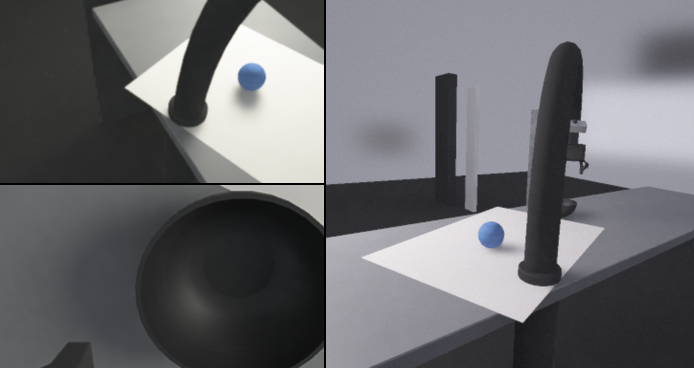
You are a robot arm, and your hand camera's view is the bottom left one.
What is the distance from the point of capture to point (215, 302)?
32.7cm

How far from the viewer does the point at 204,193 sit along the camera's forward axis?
0.993 ft

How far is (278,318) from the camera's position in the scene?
1.037ft

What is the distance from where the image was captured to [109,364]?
0.365 meters

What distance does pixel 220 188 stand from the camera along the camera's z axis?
0.300 meters

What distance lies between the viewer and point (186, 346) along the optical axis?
1.013ft

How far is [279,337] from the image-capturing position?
12.22 inches

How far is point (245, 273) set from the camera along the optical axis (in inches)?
12.49
